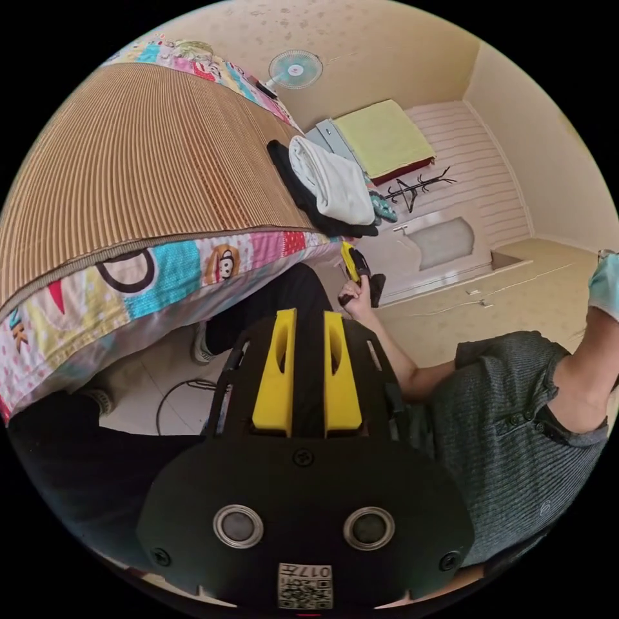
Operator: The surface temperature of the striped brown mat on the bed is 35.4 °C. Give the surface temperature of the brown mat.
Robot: 35.4 °C
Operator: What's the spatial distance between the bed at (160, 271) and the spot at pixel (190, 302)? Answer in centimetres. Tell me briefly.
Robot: About 9.5 centimeters, straight-line.
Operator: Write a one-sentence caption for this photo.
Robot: A fisheye view of a bedroom shows a person beside a bed with folded clothes on its corner.
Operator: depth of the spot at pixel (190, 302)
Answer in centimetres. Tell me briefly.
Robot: Depth: 28.6 centimeters.
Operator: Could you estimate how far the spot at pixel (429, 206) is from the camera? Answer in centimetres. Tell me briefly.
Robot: Close to 202.8 centimeters.
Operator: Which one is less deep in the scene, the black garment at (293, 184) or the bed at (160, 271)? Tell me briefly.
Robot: Should be the bed.
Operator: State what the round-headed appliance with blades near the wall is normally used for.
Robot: moving air to cool people
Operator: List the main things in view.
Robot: bed, fan, folded clothes, person, gripper, door
